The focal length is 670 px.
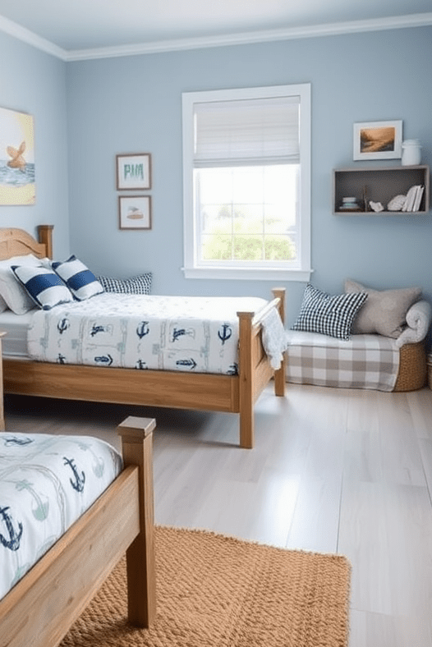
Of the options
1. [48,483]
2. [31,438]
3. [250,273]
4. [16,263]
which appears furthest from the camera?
[250,273]

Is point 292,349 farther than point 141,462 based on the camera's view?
Yes

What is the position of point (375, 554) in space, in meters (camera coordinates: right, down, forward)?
(0.59, 0.86, 2.68)

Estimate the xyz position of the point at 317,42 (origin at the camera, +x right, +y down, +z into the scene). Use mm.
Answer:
(781, -2184, 5122)

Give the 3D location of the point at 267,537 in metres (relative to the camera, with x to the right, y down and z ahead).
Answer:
(0.19, 0.84, 2.79)

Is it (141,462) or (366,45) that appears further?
(366,45)

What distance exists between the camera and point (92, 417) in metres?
4.26

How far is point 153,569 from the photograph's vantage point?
7.17 feet

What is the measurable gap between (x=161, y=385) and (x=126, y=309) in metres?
0.66

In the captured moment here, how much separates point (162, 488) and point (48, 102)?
352 centimetres

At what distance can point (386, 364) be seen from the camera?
4.84 metres

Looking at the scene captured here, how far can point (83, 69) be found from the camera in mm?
5550

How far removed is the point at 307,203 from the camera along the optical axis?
535cm

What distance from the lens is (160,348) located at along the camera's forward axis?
12.8ft

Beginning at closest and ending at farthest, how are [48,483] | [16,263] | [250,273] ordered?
[48,483] → [16,263] → [250,273]

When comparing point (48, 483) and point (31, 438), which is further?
point (31, 438)

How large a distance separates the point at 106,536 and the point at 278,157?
4.05m

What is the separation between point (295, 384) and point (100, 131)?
2.67 m

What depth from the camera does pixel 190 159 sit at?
18.0ft

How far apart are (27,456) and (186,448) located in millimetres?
1923

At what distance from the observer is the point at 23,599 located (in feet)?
4.82

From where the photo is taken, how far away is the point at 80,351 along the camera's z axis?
401cm

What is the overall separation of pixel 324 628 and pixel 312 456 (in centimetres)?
146
